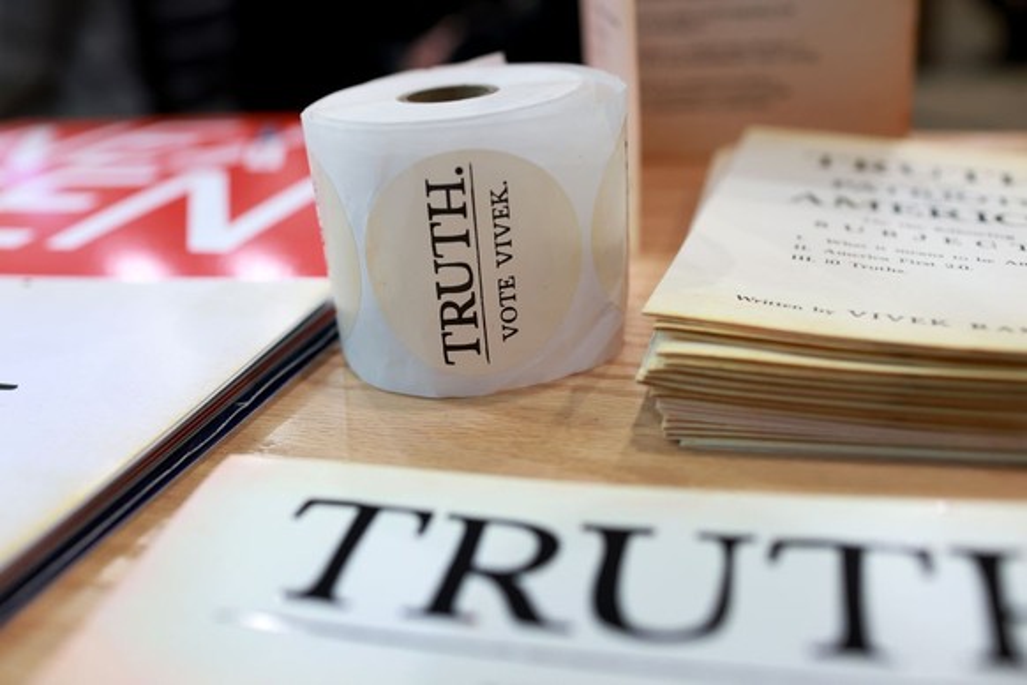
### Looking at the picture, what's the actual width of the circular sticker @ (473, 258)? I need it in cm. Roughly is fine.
5 cm.

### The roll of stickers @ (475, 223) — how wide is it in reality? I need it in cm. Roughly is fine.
7 cm.

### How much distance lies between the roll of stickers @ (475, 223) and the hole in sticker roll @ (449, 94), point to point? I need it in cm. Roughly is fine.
6 cm.

